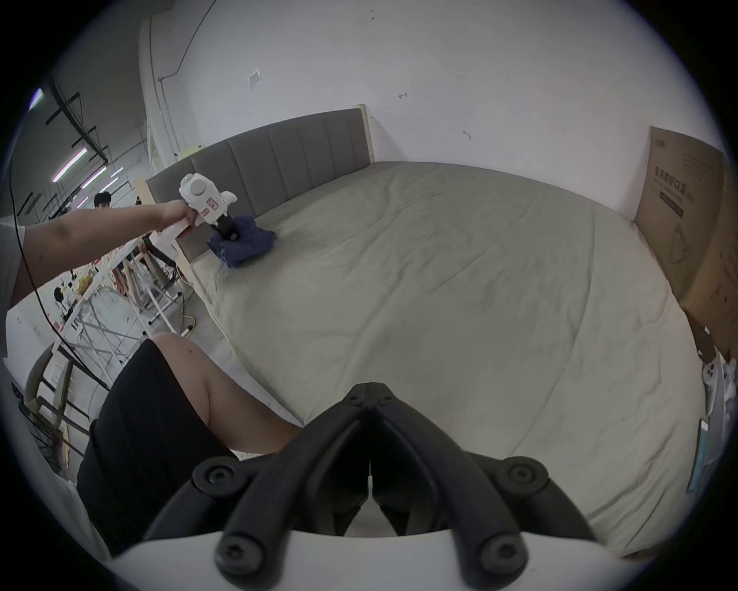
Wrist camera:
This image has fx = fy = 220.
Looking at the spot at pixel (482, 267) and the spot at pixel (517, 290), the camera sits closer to the spot at pixel (517, 290).
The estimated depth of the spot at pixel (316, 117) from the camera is 0.79m.
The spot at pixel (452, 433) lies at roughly 0.19m from the camera.
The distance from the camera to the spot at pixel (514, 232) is 0.42m.
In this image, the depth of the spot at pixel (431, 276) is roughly 0.36m.
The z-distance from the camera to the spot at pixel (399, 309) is 0.32m.
